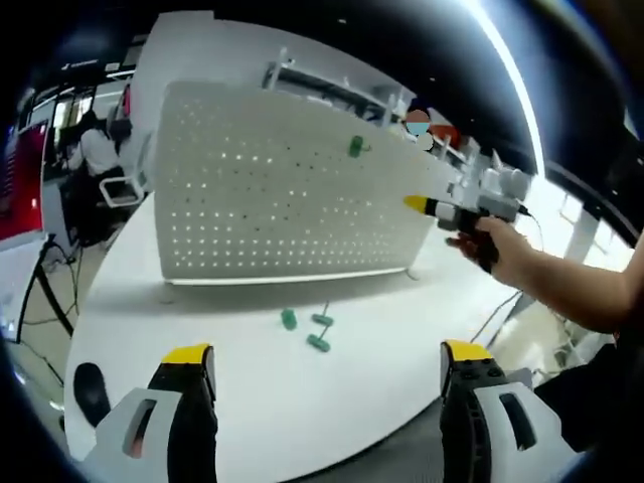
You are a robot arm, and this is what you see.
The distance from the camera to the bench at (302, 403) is 243 mm.
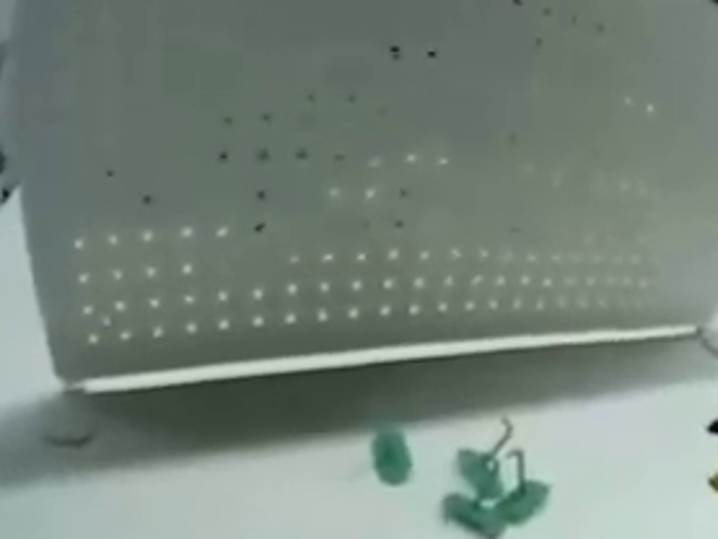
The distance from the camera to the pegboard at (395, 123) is 372 mm.
